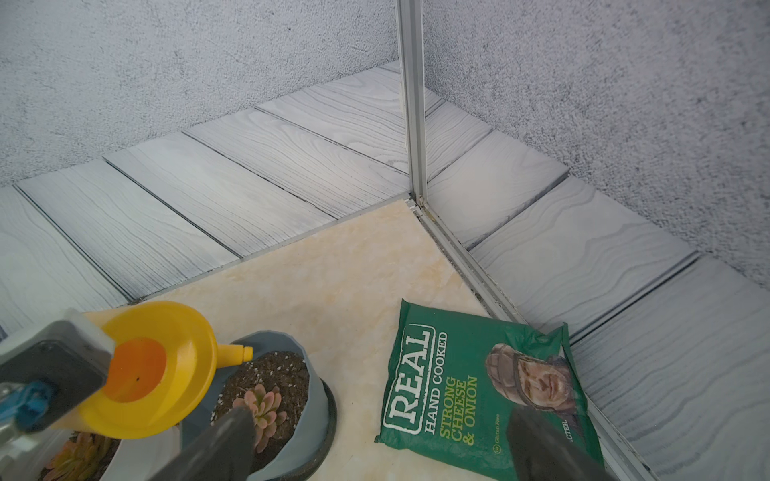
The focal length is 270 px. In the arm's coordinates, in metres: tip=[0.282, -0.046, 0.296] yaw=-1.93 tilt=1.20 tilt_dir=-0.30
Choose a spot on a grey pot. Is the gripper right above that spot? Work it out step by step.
Grey pot: at (313, 401)
Spot straight below the gripper: below the image
Gap right in the image ≈ -0.101 m
Gap up in the image ≈ 0.055 m
Image right, in the arm's axes = (cos(yaw), sin(yaw)) = (cos(-1.93), sin(-1.93)) = (-0.352, -0.936)
Image up, in the arm's axes = (-sin(yaw), cos(yaw)) = (0.936, -0.352)
Move = gap right * image right + gap up * image up = -0.101 * (-0.352, -0.936) + 0.055 * (0.936, -0.352) = (0.087, 0.075) m
Goal = tip + move = (0.282, -0.046) + (0.087, 0.075) = (0.369, 0.029) m
Length of the move = sqrt(0.087^2 + 0.075^2) = 0.115 m
Lined up (within 0.02 m)? 0.115 >= 0.02, so no
